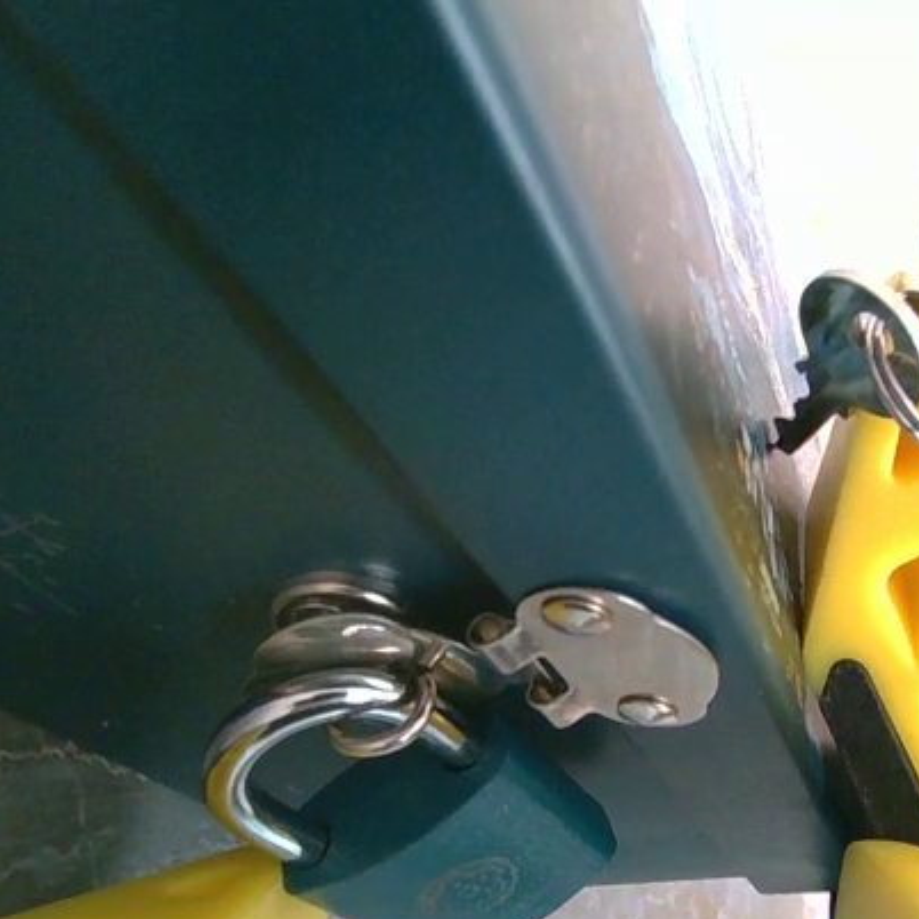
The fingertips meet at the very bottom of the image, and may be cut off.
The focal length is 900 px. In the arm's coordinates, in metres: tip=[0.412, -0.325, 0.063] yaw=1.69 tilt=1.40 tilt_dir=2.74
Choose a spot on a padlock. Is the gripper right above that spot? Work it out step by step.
Padlock: at (449, 837)
Going straight down, the gripper lands at: (583, 883)
Offset right in the image ≈ -0.022 m
Offset up in the image ≈ 0.000 m
Image right, in the arm's axes = (cos(yaw), sin(yaw)) = (cos(1.69), sin(1.69)) = (-0.119, 0.993)
Image up, in the arm's axes = (-sin(yaw), cos(yaw)) = (-0.993, -0.119)
Move = offset right × image right + offset up × image up = -0.022 × (-0.119, 0.993) + 0.000 × (-0.993, -0.119) = (0.003, -0.022) m
Target = tip + move = (0.412, -0.325) + (0.003, -0.022) = (0.415, -0.347) m
Length of the move = √(0.003² + (-0.022)²) = 0.022 m
Lined up (within 0.02 m)? 0.022 ≥ 0.02, so no
